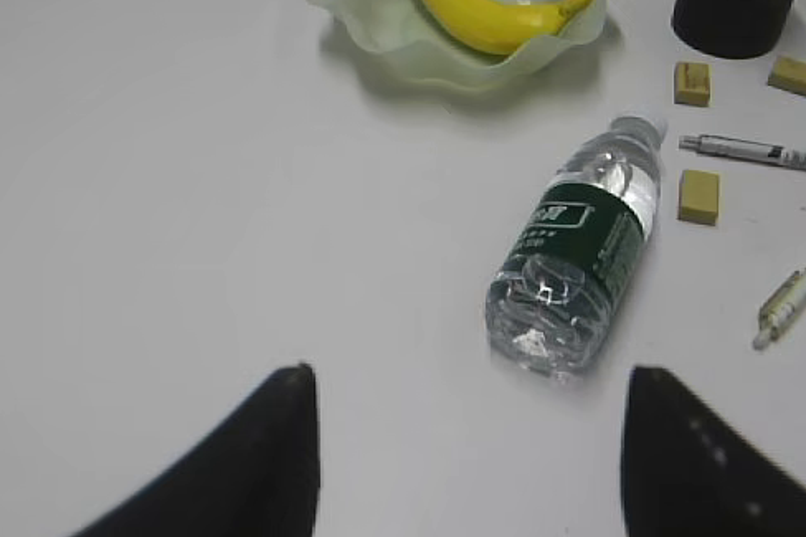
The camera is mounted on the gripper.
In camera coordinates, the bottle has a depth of 37.4cm.
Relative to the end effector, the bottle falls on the right.
